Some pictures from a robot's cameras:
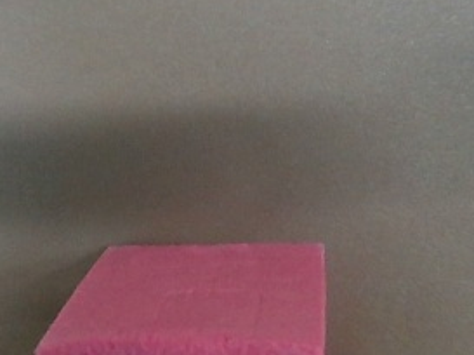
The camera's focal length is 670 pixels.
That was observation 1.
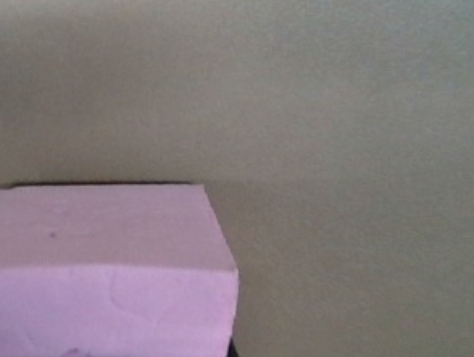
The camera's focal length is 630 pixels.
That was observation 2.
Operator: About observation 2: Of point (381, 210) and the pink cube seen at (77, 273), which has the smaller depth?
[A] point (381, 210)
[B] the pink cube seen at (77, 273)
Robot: [B]
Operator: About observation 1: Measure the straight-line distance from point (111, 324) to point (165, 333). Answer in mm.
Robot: 13 mm
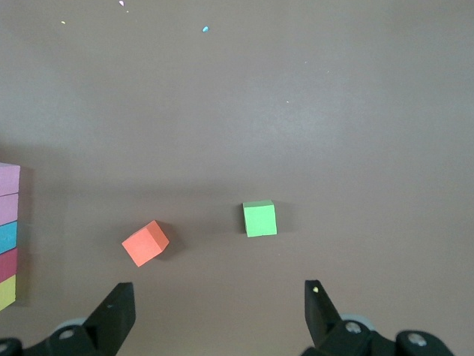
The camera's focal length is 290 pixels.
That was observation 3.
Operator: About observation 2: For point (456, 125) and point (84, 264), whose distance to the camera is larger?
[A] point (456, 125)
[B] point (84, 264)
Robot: [A]
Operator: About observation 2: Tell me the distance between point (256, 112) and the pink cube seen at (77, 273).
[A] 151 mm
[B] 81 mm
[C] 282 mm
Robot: [B]
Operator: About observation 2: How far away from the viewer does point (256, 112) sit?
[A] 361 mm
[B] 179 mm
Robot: [B]
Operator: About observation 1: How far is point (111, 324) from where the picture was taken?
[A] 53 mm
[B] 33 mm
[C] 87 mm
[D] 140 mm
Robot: [D]
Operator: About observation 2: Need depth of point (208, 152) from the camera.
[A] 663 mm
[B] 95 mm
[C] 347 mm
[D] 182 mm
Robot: [D]
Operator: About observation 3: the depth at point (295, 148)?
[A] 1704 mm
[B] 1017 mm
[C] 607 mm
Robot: [C]
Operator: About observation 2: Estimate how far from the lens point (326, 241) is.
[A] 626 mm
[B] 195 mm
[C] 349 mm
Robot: [B]
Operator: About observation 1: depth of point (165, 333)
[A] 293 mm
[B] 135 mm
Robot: [B]
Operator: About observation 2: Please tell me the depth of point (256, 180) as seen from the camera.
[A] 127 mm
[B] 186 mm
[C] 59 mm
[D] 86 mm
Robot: [B]
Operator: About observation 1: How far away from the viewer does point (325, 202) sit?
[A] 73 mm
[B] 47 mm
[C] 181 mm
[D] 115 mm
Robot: [C]
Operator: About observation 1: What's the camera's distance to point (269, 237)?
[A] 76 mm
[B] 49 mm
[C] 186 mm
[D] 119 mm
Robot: [C]
